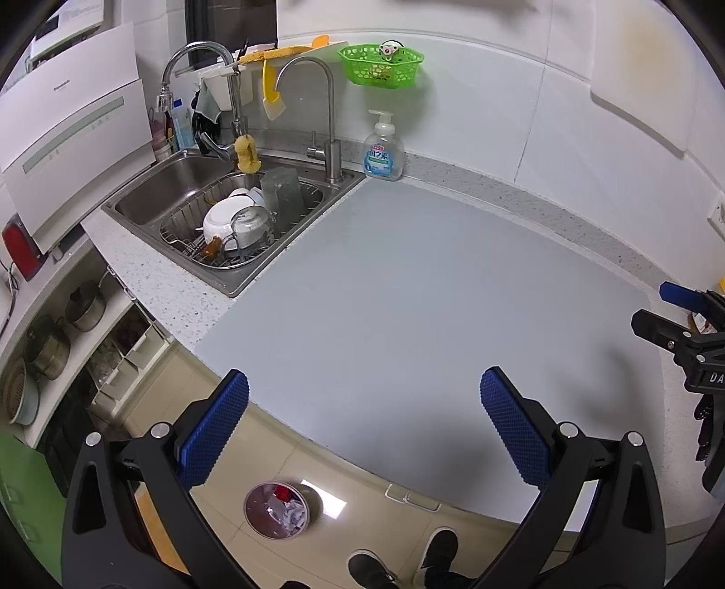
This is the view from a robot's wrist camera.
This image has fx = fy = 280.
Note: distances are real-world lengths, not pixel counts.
how far is it the point at x=371, y=301 to the point at x=293, y=343
Roughly is fine. My estimate is 4 in.
Give me the range from the camera to the point at x=371, y=301. Roughly is fine. Approximately 14 in.
Please report the distance between the lens and the point at x=273, y=458. Roughly is fine. Its depth is about 35 in.
camera to the point at x=417, y=466 longer than camera to the point at x=293, y=343? no
depth from camera for the point at x=196, y=197
Roughly is fine. It's about 22 in away.
How far from the camera would you say the point at x=228, y=179 is? Roughly is fine. Maybe 24 in.
